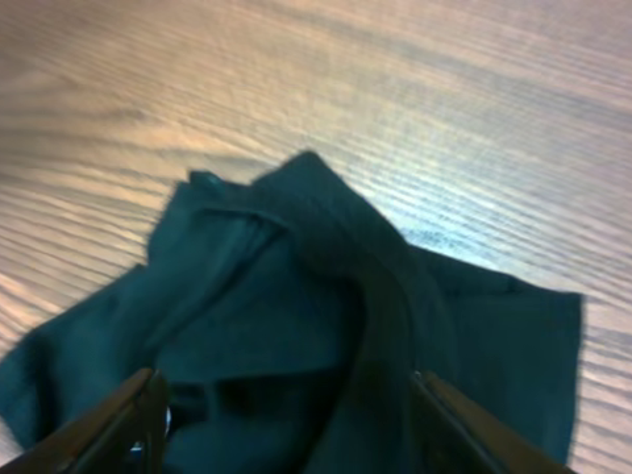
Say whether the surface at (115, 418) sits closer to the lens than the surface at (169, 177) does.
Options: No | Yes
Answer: Yes
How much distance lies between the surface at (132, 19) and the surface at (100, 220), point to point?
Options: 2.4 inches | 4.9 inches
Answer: 4.9 inches
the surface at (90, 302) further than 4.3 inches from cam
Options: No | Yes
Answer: Yes
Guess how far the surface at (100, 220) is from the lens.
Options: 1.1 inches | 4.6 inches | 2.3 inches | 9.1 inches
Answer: 9.1 inches
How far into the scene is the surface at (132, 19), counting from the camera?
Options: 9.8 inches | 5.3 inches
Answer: 9.8 inches
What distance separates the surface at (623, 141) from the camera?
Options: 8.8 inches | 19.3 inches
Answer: 8.8 inches
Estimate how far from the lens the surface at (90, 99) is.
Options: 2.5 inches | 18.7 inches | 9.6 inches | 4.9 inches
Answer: 9.6 inches
